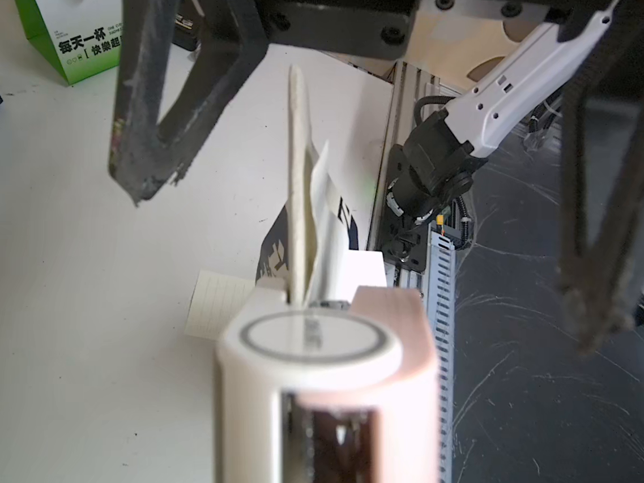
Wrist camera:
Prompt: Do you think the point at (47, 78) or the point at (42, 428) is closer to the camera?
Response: the point at (42, 428)

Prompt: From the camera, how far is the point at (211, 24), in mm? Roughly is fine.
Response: 103 millimeters

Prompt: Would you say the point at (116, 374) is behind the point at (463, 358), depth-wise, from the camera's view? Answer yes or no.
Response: no

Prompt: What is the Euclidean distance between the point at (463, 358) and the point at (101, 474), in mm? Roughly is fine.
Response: 395 millimeters

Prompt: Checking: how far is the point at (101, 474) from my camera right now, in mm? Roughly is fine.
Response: 322 millimeters

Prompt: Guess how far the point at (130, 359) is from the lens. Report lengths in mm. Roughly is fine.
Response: 363 millimeters

